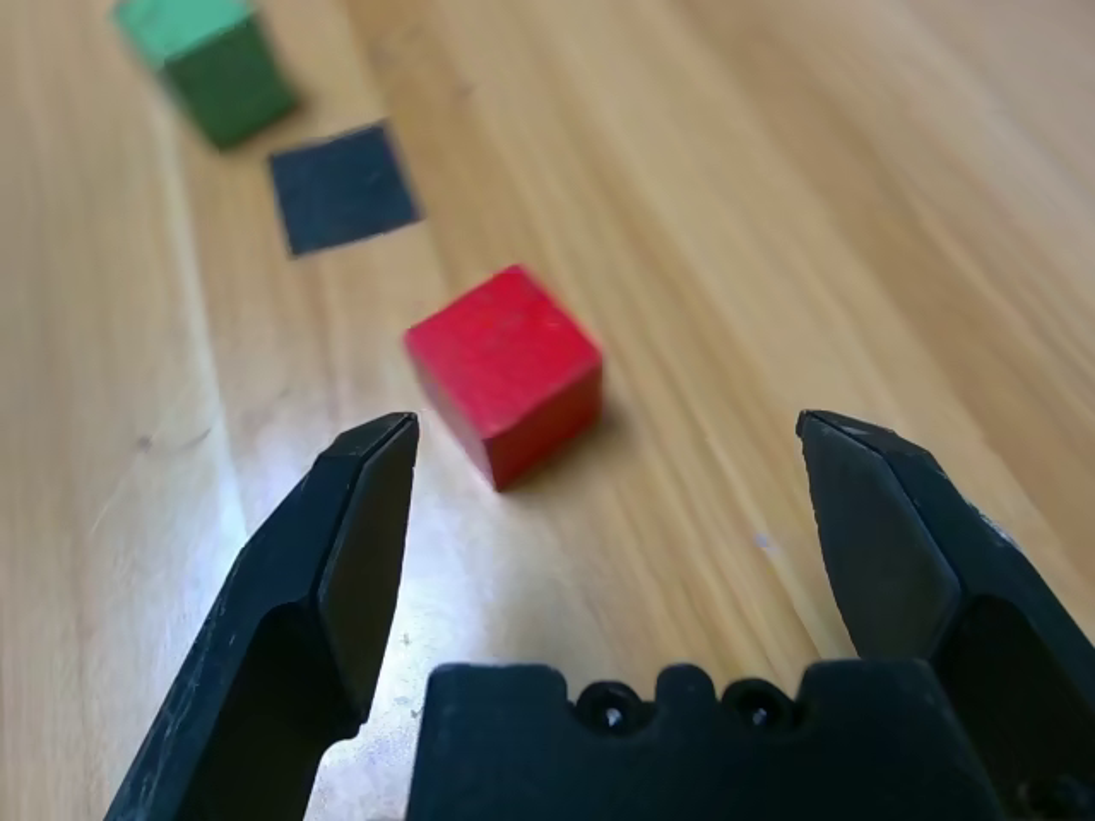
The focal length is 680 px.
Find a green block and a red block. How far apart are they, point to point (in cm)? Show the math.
Green block: at (209, 64), depth ≈ 23.4 cm
Red block: at (507, 373), depth ≈ 16.9 cm
Difference across the image ≈ 15.5 cm
Depth difference = 23.4 - 16.9 = 6.5 cm
Distance = √(difference across the image² + depth difference²) = √(15.5² + 6.5²) = 16.8 cm
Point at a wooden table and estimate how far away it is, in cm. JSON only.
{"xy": [823, 187], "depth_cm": 24.7}
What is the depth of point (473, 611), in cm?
18.1
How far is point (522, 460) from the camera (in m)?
0.189
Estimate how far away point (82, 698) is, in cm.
17.2
